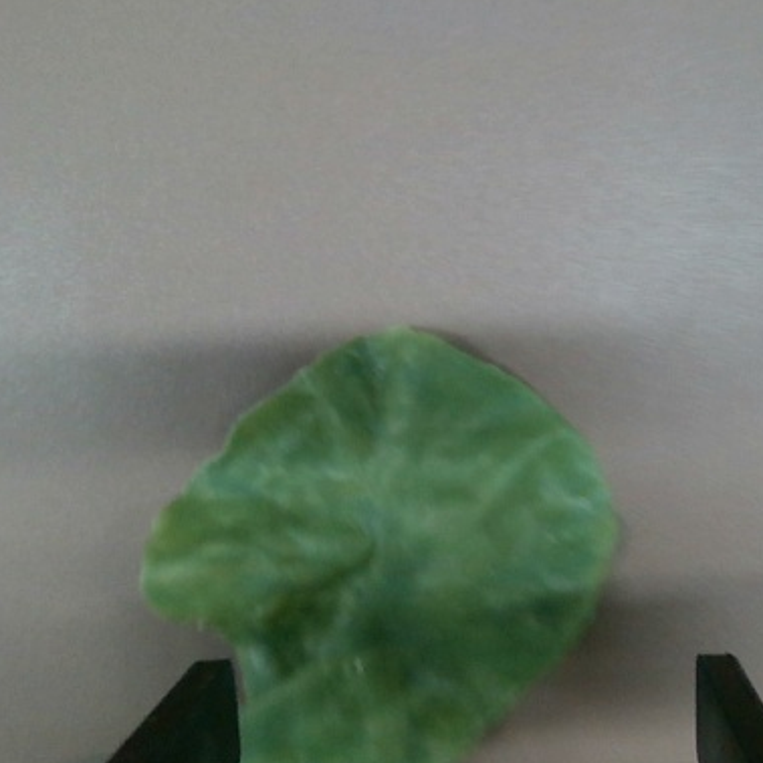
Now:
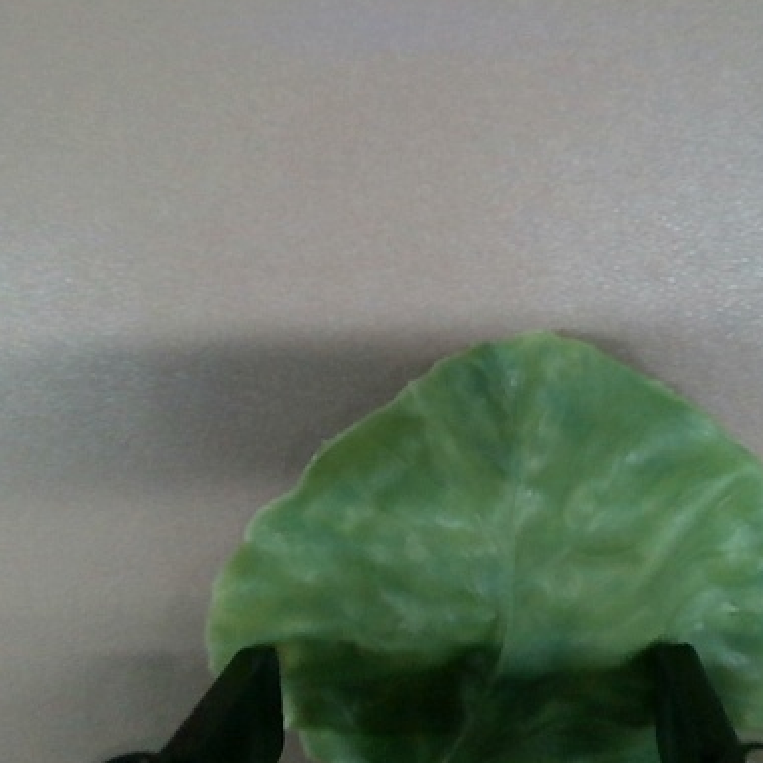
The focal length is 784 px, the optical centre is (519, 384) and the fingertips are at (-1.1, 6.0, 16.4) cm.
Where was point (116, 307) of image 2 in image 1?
[67, 296]
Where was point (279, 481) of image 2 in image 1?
[205, 442]
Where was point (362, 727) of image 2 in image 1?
[262, 622]
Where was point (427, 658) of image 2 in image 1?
[317, 574]
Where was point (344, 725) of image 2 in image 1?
[248, 621]
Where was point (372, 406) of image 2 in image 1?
[274, 387]
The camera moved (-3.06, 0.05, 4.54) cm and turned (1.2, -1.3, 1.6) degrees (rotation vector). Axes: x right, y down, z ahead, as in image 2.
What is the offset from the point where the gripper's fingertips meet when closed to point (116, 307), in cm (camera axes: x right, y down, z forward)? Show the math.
In image 1: (67, 296)
Lens distortion: small, but the shift is too small to rely on once the turn is undone
Estimated depth ≈ 15.6 cm
Right of the camera = (x - centre x) * depth / focal length = (116 - 519) * 15.6 / 784 = -8.0 cm
Down from the camera = (y - centre y) * depth / focal length = (307 - 384) * 15.6 / 784 = -1.5 cm
Offset = (right, down, depth) - fingertips = (-8.0, -1.5, 15.6) - (-1.1, 6.0, 16.4) = (-6.9, -7.5, -0.8) cm
Between the fingers? no
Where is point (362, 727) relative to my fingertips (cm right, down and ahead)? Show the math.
In image 1: (262, 622)
Lens distortion: small
Corrected for the turn = (262, 622) rotated by (-1.2, 1.3, -1.6) degrees = (287, 645)
Parallax in y = 645 - 727 = -82 px
Pixels from centre = 645 - 384 = 261 px
Depth = (focal length * move down - pixels from centre * move ahead) / parallax = (784 * 0.05 - 261 * 4.54) / (-82) = (39.2 - 1184.94) / (-82) = -1145.74 / (-82) = 14.0 cm
Right of the camera = (x - centre x) * depth / focal length = (362 - 519) * 14.0 / 784 = -2.8 cm
Down from the camera = (y - centre y) * depth / focal length = (727 - 384) * 14.0 / 784 = 6.1 cm
Offset = (right, down, depth) - fingertips = (-2.8, 6.1, 14.0) - (-1.1, 6.0, 16.4) = (-1.7, 0.1, -2.4) cm
Between the fingers? yes
